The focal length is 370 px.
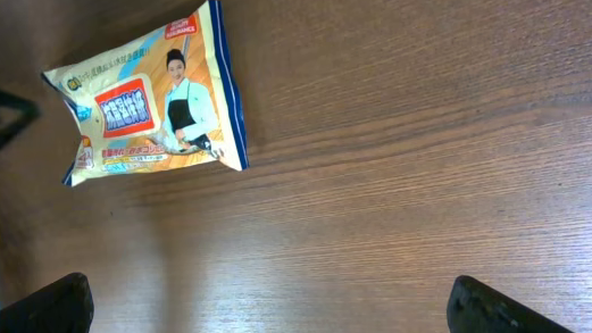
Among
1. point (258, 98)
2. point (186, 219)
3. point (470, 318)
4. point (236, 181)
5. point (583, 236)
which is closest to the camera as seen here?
point (470, 318)

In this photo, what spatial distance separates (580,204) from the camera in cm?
24.5

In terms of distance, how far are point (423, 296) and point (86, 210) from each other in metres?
0.375

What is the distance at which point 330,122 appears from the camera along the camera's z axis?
290 mm

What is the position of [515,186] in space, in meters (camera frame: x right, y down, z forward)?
(0.146, 0.013, 0.256)

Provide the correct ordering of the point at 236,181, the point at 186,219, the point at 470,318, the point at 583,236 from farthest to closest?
1. the point at 186,219
2. the point at 236,181
3. the point at 583,236
4. the point at 470,318

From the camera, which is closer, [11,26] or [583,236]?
[583,236]

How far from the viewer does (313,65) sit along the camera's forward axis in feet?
0.929

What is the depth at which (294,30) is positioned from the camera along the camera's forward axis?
0.281 metres

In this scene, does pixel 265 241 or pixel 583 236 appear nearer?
pixel 583 236

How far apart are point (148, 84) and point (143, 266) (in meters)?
0.211

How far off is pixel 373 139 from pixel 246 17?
0.460 ft

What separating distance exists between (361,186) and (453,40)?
0.121m

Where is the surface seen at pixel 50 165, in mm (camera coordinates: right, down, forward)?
(-302, -1, 429)

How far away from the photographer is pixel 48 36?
378mm

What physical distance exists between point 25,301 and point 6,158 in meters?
0.513

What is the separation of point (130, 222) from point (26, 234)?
208 mm

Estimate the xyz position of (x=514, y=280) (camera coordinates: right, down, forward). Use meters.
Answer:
(0.153, 0.080, 0.271)

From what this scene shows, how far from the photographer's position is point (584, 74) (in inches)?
8.97

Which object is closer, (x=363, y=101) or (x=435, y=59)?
(x=435, y=59)

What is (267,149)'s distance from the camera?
12.42 inches

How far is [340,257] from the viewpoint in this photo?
316mm

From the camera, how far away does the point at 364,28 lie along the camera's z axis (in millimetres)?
264
